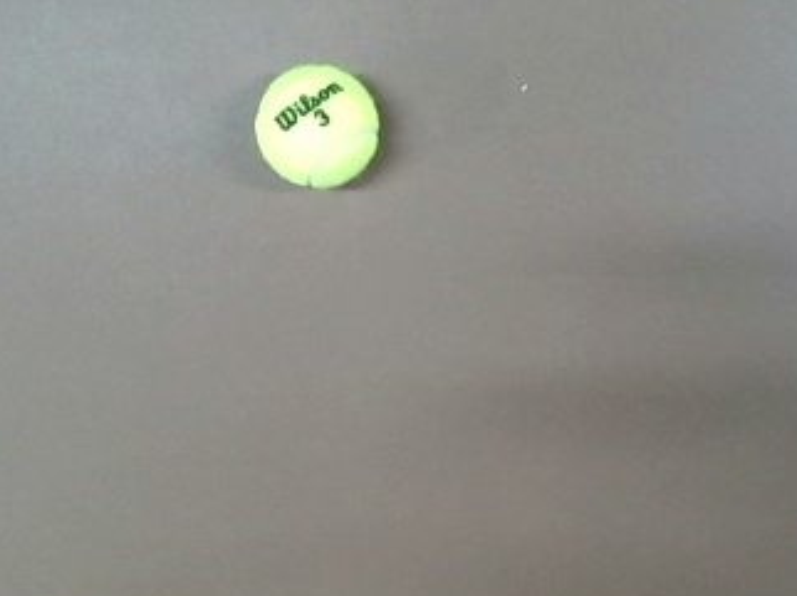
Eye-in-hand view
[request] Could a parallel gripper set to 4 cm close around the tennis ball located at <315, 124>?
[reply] No
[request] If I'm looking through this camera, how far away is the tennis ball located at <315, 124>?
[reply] 51.3 cm
